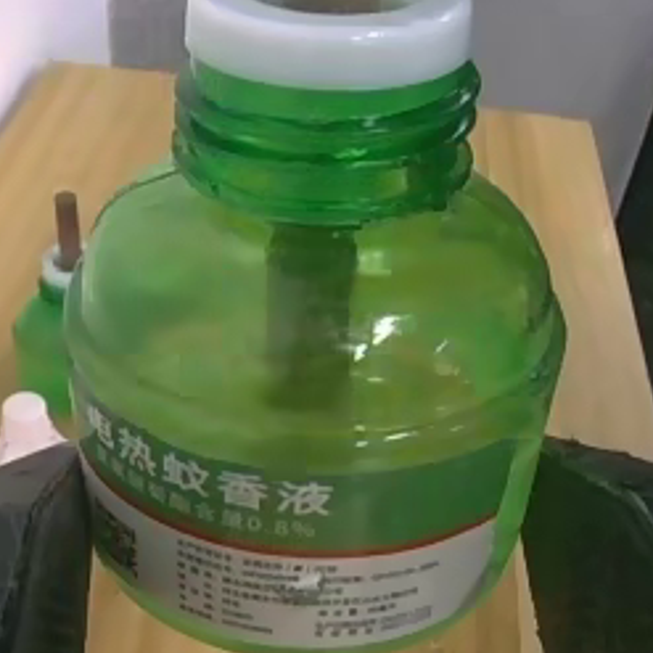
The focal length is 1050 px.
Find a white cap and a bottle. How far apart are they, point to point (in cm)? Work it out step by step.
White cap: pixel (400, 46), depth: about 7.0 cm
Bottle: pixel (313, 318), depth: about 7.8 cm
Gap across the image: about 1.9 cm
Depth gap = 7.8 - 7.0 = 0.8 cm
Straight-line distance = sqrt(gap across the image^2 + depth gap^2) = sqrt(1.9^2 + 0.8^2) = 2.1 cm
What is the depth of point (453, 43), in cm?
7.3
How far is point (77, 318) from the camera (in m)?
0.088
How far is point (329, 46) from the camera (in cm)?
7.0
